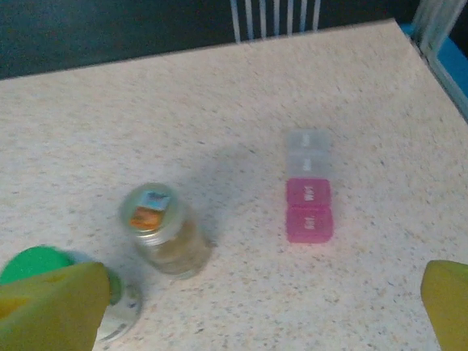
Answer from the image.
[INFO] the brown vial seen at (164, 230) width: 4.3 cm
[INFO] the green-capped bottle seen at (36, 266) depth estimate: 17.6 cm
[INFO] the brown vial seen at (164, 230) distance to camera: 20.1 cm
